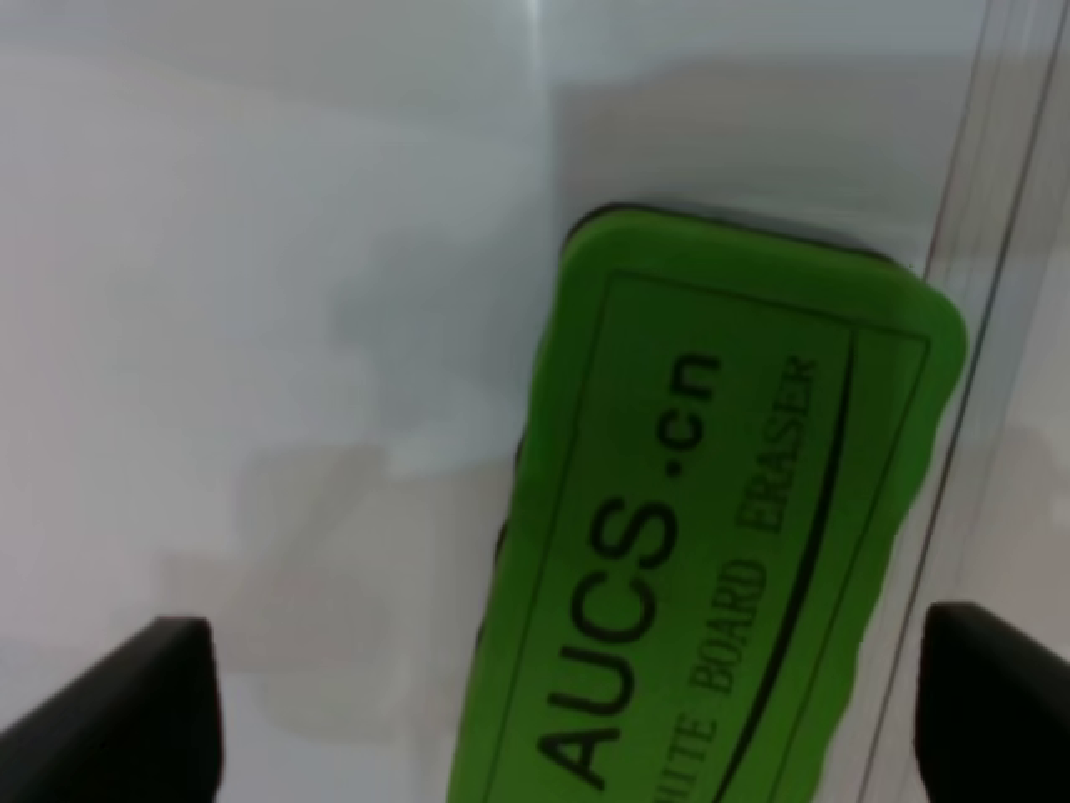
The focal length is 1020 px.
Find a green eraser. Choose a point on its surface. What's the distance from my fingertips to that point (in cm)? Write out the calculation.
Where the fingertips would meet: at (560, 658), depth ≈ 12.0 cm
Green eraser: at (741, 388), depth ≈ 14.6 cm
Forward = object depth - fingertip depth = 14.6 - 12.0 = 2.6 cm
Right of the fingertips ≈ 2.7 cm
Down from the fingertips ≈ -3.2 cm
Total distance = √(forward² + right² + down²) = √(2.6² + 2.7² + (-3.2)²) = 4.9 cm
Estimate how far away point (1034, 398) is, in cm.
17.1
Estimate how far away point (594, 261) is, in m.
0.14
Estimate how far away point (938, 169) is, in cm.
15.8
